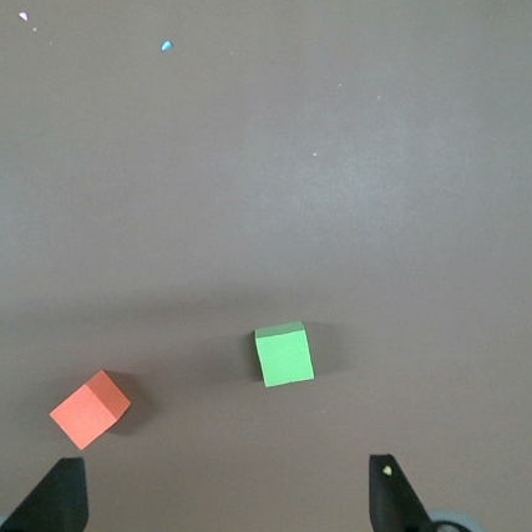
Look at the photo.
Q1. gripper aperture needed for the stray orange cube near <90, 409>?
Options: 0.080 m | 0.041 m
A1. 0.080 m

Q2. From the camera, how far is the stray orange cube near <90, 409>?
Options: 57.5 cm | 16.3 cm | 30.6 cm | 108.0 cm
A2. 57.5 cm

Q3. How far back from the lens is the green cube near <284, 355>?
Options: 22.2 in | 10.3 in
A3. 22.2 in

